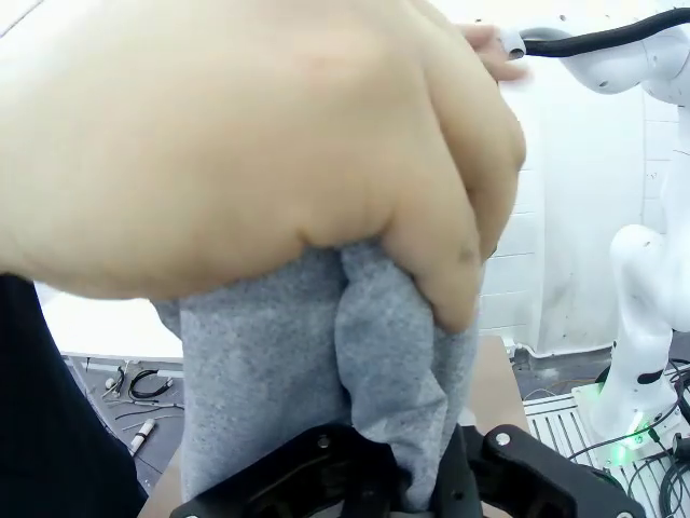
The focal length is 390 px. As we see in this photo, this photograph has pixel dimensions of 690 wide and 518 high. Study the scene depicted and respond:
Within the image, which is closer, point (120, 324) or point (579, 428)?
point (579, 428)

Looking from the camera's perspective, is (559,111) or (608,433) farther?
(559,111)

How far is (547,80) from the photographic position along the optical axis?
4.354 feet

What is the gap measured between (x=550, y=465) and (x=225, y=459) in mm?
77

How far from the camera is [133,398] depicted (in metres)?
2.095

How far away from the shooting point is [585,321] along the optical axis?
5.543 feet

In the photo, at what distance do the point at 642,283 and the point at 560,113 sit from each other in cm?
118.5

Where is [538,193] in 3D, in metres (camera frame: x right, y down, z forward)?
(0.835, -0.298, 1.515)

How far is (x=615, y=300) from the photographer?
1.627m

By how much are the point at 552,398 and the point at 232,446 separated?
84.7 cm

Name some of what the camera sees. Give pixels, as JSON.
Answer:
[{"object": "grey fabric", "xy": [325, 378]}]

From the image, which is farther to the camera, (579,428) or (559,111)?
(559,111)

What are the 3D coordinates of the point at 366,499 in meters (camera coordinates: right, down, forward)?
(0.005, 0.051, 0.073)

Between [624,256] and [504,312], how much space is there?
4.143ft

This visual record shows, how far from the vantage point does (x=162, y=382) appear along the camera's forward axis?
2.218 m

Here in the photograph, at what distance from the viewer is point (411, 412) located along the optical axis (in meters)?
0.075

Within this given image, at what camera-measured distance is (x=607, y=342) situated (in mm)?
1713

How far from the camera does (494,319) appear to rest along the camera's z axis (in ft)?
5.793
